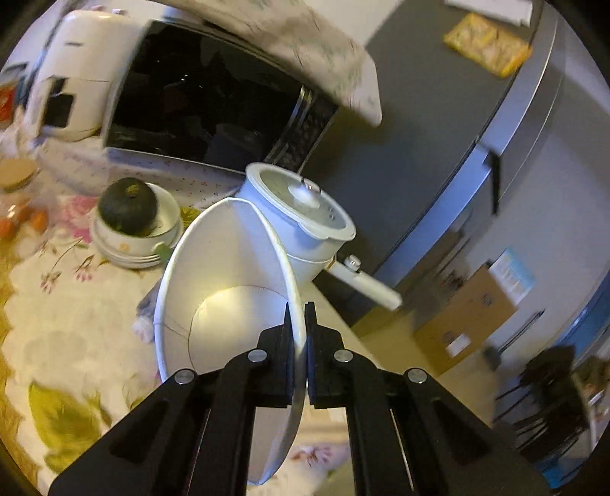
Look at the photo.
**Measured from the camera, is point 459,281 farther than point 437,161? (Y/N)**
Y

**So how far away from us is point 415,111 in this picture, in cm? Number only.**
49.3

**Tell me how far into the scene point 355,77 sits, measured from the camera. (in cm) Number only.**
39.2

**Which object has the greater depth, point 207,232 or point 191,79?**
point 191,79

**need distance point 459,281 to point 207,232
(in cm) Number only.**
265.3

